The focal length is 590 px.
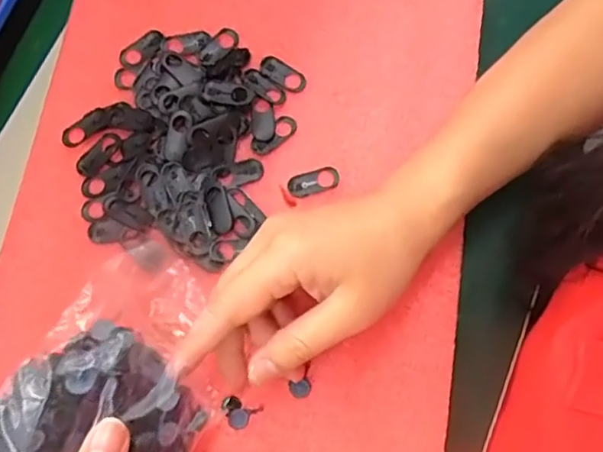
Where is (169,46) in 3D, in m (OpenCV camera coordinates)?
(-0.084, -0.114, 0.374)

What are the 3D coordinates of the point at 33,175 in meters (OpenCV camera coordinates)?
(-0.161, -0.030, 0.354)

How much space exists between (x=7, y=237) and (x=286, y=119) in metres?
0.180

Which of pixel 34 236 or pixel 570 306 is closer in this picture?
pixel 570 306

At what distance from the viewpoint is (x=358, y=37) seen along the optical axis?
1.253ft

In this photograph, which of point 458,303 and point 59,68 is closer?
point 458,303

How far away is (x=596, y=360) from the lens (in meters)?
0.234

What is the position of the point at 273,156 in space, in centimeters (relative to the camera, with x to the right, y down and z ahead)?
(-1.7, -4.2, 35.9)

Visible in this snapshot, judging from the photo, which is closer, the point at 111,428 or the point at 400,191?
the point at 111,428

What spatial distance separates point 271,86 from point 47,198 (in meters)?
0.151

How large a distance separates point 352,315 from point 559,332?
0.092 metres

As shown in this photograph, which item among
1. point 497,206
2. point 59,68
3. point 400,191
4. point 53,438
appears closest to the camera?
point 53,438

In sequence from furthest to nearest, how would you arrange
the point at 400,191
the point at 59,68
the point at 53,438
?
the point at 59,68, the point at 400,191, the point at 53,438

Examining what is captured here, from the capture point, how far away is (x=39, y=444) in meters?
0.238

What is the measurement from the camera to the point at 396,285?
0.281 meters

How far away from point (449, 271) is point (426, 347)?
46mm

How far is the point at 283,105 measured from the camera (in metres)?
0.367

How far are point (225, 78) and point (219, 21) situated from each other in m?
0.042

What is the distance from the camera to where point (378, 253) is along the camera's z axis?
0.914 feet

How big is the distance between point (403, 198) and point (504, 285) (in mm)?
96

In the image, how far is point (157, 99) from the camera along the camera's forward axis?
35.7 cm

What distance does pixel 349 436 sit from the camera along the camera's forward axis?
1.042 ft

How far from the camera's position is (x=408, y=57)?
0.377 meters
